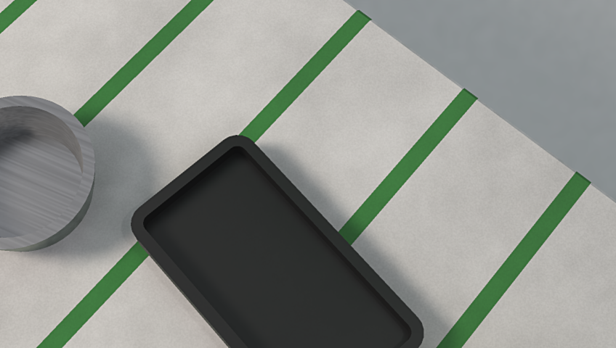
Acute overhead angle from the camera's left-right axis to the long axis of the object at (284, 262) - 48 degrees
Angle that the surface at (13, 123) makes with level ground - 77 degrees
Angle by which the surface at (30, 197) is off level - 0 degrees
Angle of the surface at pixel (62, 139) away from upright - 15 degrees
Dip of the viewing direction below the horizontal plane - 70 degrees
